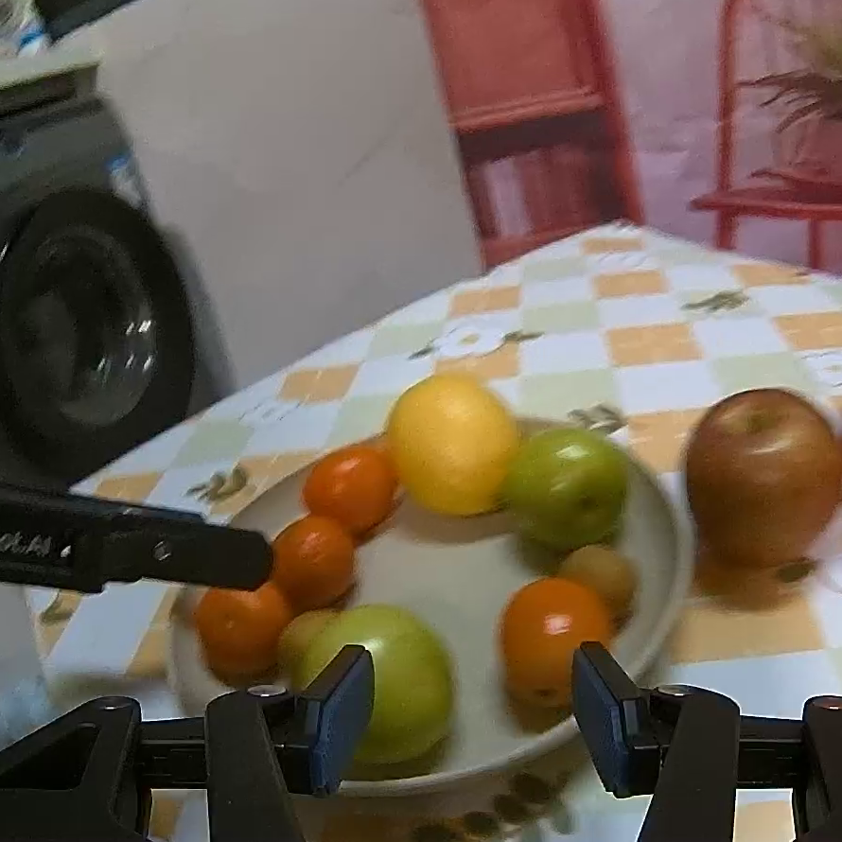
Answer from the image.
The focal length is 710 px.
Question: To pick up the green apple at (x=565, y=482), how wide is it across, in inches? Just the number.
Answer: 1.8

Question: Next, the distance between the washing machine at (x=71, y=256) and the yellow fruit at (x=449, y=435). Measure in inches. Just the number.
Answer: 41.2

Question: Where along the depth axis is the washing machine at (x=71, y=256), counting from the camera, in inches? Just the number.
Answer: 39.3

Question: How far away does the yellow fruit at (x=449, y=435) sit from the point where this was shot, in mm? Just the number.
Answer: 283

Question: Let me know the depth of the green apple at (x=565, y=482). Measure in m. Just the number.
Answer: 0.256

